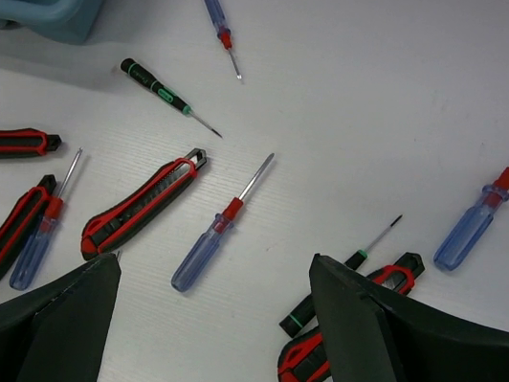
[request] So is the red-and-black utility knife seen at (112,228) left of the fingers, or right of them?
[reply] Left
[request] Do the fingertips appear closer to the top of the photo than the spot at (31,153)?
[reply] No
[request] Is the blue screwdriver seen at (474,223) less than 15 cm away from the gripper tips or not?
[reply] No
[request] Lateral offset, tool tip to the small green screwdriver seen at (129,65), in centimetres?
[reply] 9.3 cm left
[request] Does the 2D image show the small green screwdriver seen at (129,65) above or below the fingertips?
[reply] Above
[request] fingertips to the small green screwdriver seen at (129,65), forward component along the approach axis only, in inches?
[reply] 12.2 in
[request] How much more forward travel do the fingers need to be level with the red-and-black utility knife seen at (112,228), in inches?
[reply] 5.7 in
